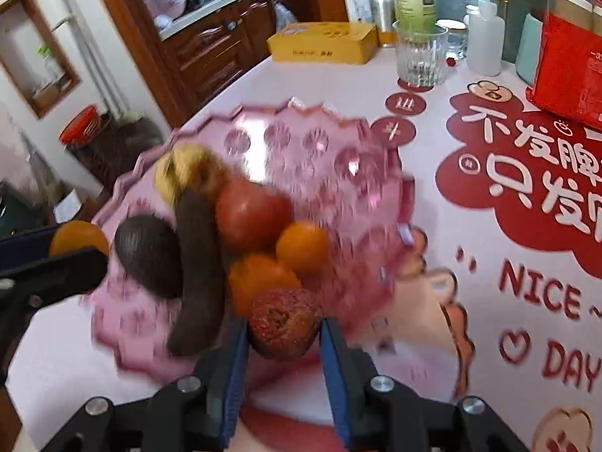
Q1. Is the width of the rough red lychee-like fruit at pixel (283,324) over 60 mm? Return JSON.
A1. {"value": false}

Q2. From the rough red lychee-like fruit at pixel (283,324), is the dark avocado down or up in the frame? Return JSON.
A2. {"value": "up"}

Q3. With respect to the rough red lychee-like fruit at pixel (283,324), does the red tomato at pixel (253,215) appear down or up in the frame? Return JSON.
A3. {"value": "up"}

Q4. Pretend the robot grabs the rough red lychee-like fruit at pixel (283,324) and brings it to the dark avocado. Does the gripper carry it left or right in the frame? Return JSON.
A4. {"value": "left"}

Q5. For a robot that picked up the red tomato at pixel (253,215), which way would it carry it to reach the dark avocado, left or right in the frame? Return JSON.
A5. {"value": "left"}

